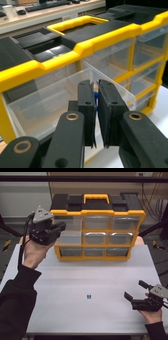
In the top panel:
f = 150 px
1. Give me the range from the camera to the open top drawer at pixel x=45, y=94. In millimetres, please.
The depth is 185mm.
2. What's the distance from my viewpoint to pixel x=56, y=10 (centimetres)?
131.1cm.
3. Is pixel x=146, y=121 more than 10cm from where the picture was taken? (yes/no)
No
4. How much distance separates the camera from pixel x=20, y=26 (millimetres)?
I'd say 1164mm.
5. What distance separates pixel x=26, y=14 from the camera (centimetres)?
Somewhere near 130.9cm.
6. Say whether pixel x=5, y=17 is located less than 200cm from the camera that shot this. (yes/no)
Yes
